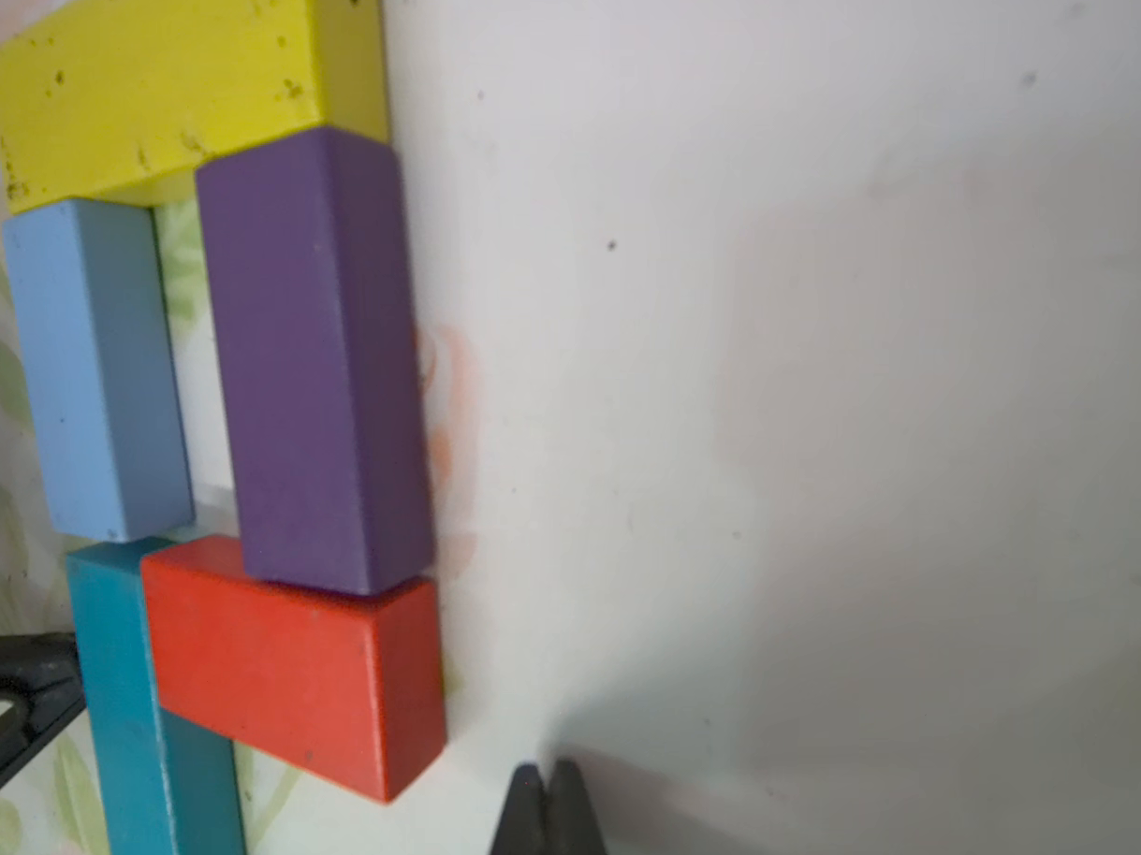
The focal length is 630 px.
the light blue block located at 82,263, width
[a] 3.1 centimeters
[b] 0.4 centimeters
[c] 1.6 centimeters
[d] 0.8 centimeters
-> a
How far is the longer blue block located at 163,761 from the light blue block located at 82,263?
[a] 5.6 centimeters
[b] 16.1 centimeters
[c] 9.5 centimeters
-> c
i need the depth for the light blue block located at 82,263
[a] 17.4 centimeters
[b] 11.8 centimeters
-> b
